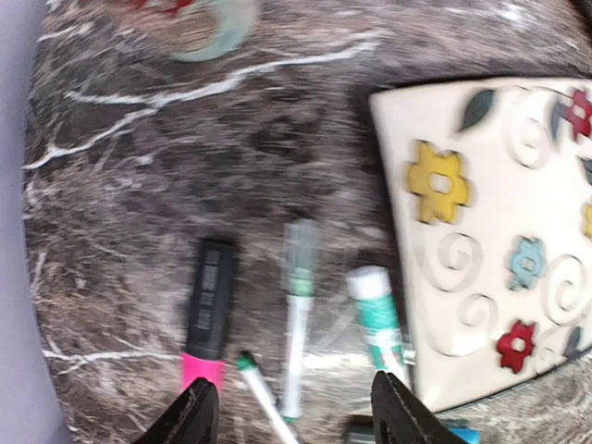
in camera coordinates (x right, y down, z forward), what is the position of the green-and-white pen-like tube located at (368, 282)? use inches. 1.7, 1.3, 6.6
The flowered pouch's position minus the fingertip position, in camera axes x right, y down, z forward, units of inches: what is it? 4.7, -3.7, 2.8
